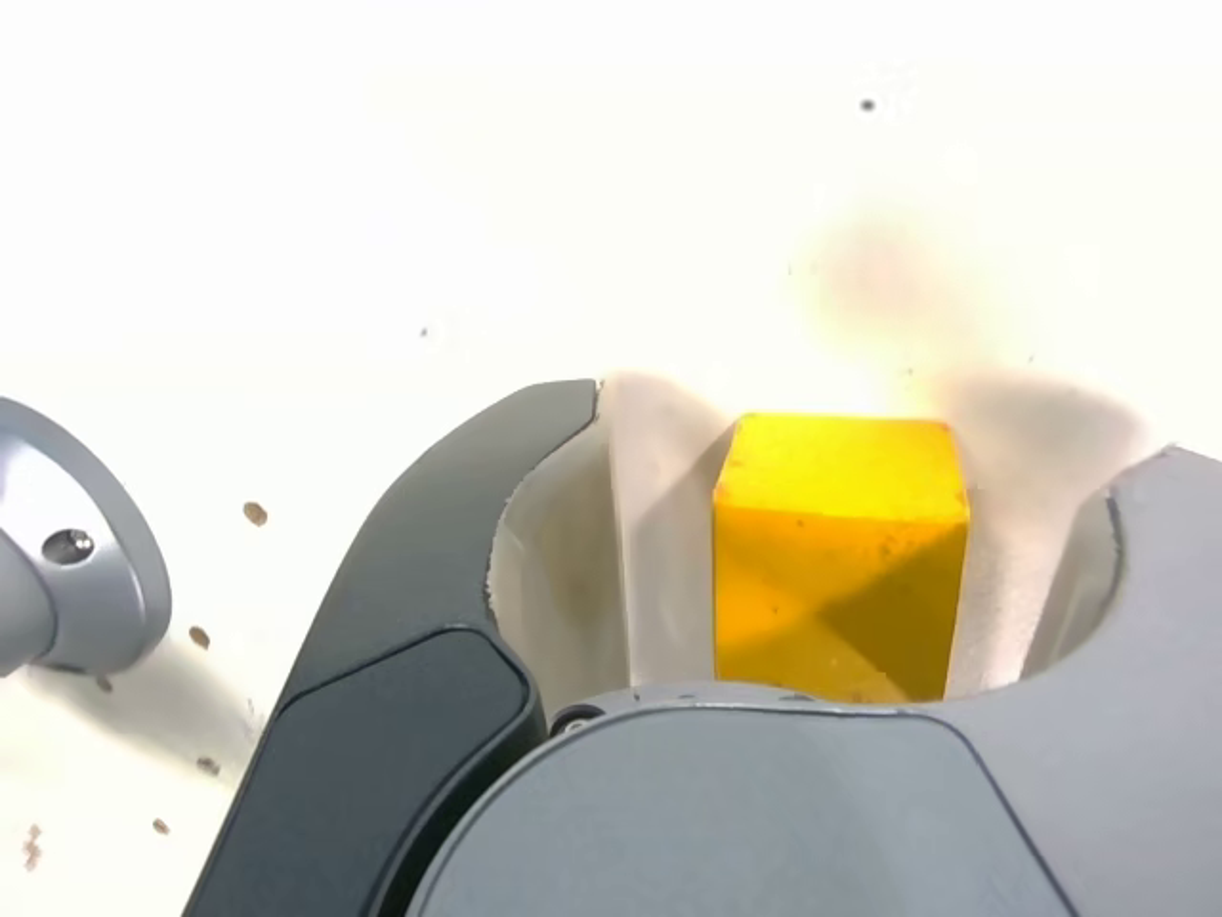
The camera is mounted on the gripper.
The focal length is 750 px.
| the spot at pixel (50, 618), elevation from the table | 25 millimetres |
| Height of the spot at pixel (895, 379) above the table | 0 millimetres |
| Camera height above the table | 150 millimetres |
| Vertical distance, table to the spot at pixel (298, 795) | 116 millimetres |
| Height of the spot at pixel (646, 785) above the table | 111 millimetres |
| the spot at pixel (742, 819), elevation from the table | 112 millimetres |
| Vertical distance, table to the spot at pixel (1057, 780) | 103 millimetres |
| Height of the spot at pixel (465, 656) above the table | 100 millimetres |
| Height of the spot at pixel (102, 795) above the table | 0 millimetres |
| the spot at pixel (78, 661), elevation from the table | 18 millimetres |
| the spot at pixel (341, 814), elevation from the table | 117 millimetres |
